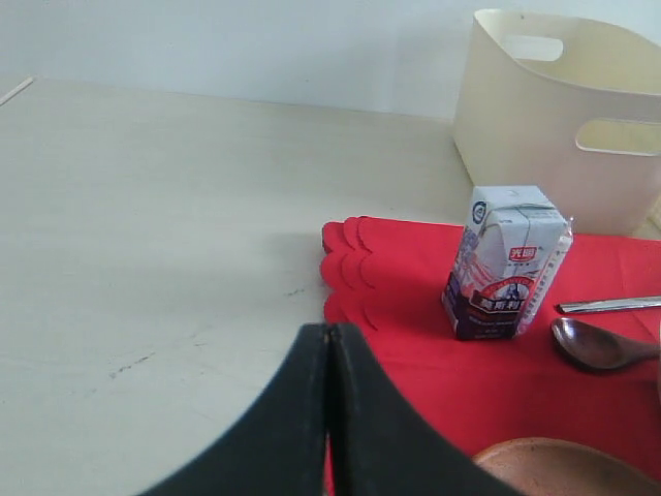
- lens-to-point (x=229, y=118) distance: 24.7 inches.
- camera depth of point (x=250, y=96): 26.7 inches.
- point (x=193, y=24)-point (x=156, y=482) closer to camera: Point (x=156, y=482).
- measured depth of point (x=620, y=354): 13.6 inches.
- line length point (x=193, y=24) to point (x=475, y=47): 13.3 inches.
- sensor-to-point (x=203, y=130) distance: 23.5 inches.
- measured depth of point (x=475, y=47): 21.2 inches.
